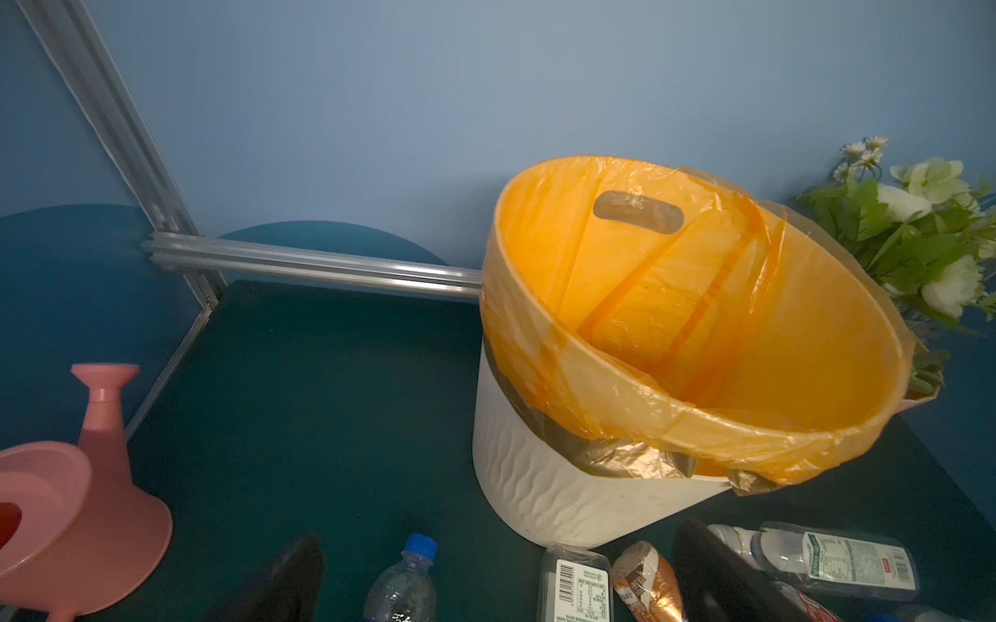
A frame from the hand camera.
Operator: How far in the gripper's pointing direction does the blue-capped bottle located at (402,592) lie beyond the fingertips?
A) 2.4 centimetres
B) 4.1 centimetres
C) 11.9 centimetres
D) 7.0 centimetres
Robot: C) 11.9 centimetres
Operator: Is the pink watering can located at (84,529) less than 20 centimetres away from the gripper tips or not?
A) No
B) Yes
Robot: A) No
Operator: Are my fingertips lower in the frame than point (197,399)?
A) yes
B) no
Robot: A) yes
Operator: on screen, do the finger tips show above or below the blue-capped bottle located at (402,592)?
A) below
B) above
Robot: B) above
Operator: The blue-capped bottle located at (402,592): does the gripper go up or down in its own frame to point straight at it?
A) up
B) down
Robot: B) down
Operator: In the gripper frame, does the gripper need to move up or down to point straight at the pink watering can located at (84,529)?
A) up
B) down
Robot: B) down
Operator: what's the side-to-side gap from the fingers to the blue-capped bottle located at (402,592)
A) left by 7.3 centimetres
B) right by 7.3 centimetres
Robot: A) left by 7.3 centimetres
